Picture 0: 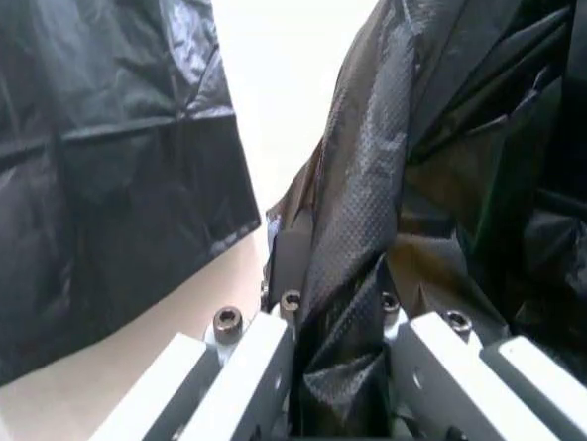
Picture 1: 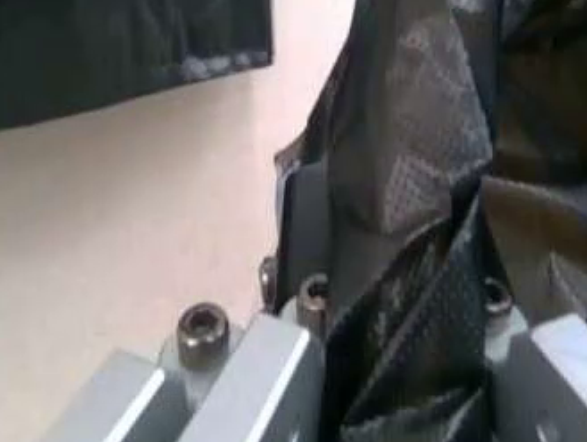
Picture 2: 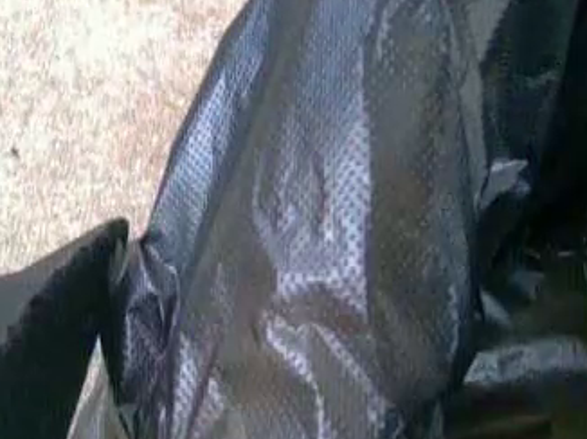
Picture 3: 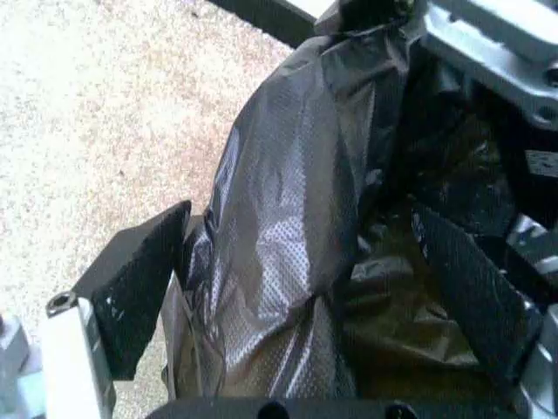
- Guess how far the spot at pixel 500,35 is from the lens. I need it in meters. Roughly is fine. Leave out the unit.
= 0.07
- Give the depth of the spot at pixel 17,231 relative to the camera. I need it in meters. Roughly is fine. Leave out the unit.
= 0.27
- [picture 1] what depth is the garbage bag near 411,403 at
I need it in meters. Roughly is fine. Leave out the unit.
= 0.09
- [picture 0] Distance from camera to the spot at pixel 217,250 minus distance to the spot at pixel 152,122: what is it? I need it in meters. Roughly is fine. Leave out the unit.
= 0.06
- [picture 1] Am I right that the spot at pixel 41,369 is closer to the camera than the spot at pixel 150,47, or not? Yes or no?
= no
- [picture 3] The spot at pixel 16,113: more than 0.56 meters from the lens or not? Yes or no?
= no
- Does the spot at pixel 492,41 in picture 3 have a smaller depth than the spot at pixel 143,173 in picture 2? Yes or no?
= yes
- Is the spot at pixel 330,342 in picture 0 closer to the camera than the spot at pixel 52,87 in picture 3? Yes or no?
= yes
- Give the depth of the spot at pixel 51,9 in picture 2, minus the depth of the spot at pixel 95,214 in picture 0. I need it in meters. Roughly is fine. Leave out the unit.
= 0.11
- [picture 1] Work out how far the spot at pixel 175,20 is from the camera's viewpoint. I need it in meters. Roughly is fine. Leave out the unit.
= 0.33
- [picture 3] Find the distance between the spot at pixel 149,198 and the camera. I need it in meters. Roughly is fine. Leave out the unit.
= 0.33
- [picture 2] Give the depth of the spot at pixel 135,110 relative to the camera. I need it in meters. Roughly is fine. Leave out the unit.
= 0.36
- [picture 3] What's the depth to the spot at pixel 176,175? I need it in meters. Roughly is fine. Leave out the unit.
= 0.35
